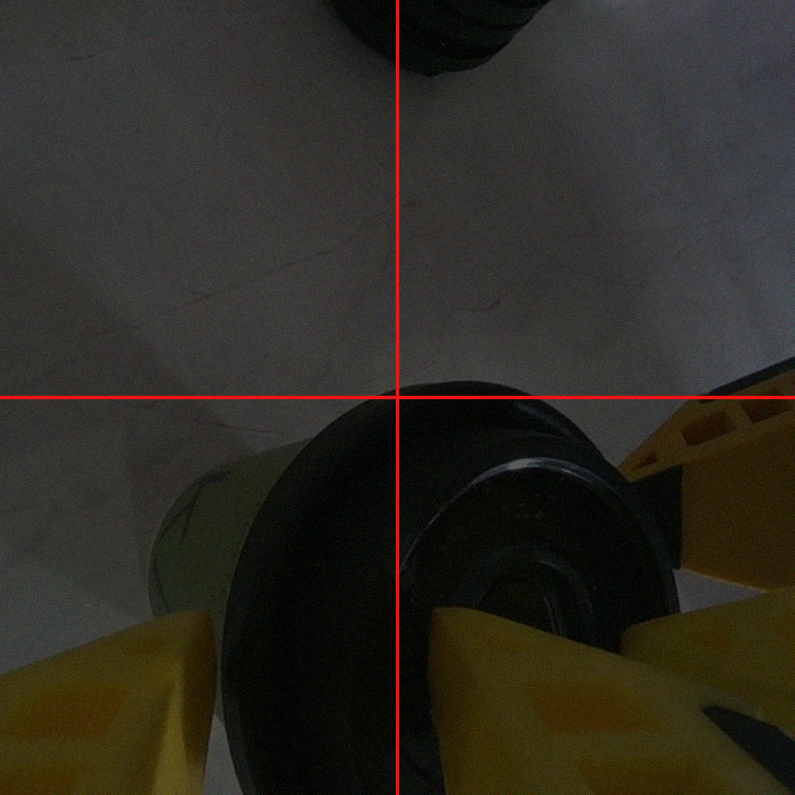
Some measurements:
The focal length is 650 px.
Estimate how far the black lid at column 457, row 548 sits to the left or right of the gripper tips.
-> 20 mm to the right
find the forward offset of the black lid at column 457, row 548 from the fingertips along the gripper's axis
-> 7 mm
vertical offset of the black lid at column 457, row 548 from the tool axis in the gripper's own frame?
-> 12 mm up
